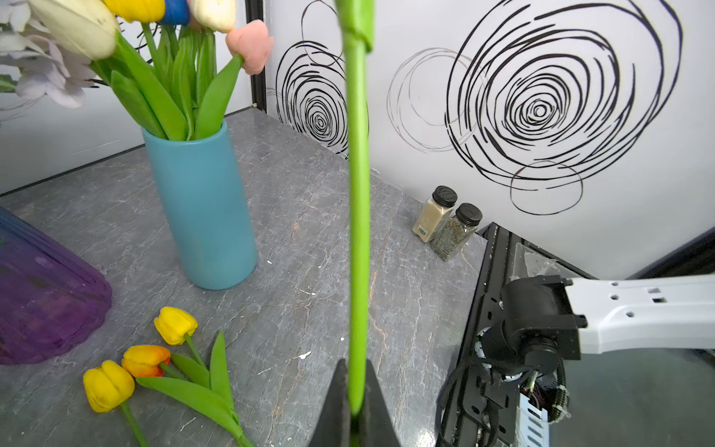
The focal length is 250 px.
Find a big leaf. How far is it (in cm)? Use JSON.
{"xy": [194, 371], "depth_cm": 28.9}
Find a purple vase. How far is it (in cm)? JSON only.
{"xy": [58, 292], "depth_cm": 25.4}
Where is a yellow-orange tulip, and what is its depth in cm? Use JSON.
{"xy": [142, 359], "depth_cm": 27.0}
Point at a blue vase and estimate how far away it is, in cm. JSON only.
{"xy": [197, 177], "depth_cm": 24.1}
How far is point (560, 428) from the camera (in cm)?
33.6
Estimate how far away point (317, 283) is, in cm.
40.6
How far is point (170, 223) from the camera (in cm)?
28.5
